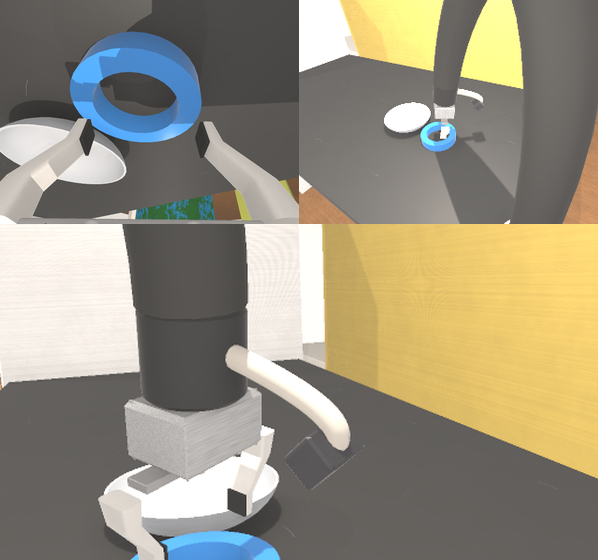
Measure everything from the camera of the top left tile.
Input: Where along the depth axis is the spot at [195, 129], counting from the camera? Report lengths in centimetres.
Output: 20.2 cm
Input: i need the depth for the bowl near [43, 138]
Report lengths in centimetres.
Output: 24.3 cm
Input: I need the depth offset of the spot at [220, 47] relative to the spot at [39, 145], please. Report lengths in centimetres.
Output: -12.4 cm
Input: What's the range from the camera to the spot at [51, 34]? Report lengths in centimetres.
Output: 12.9 cm
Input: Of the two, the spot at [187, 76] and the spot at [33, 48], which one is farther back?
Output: the spot at [33, 48]
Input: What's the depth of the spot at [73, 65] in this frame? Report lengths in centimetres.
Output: 14.9 cm
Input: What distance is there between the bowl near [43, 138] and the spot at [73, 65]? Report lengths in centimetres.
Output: 15.1 cm
